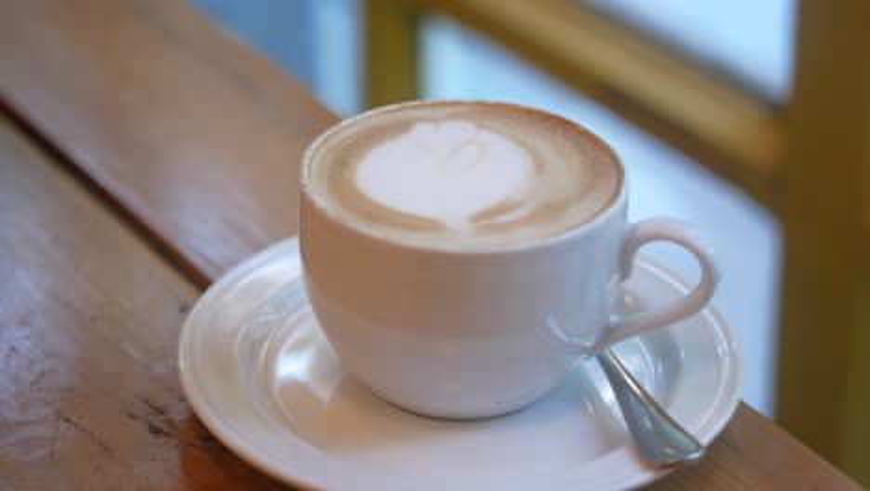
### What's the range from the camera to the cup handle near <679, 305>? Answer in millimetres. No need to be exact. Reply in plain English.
The cup handle near <679, 305> lies at roughly 549 mm from the camera.

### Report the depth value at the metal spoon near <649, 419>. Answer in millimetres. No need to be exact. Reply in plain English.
The depth at the metal spoon near <649, 419> is 531 mm.

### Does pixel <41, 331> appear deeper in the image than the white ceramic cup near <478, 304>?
Yes.

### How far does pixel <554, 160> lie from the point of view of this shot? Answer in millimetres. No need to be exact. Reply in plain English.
The distance from the camera to pixel <554, 160> comes out to 562 mm.

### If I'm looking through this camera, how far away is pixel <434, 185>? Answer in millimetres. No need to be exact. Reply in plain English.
Judging by eye, pixel <434, 185> is 548 mm from the camera.

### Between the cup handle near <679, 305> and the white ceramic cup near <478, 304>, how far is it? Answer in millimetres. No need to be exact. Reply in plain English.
The estimated distance from the cup handle near <679, 305> to the white ceramic cup near <478, 304> is 69 mm.

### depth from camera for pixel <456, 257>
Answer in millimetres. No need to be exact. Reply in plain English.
From where the picture was taken, pixel <456, 257> is about 508 mm away.

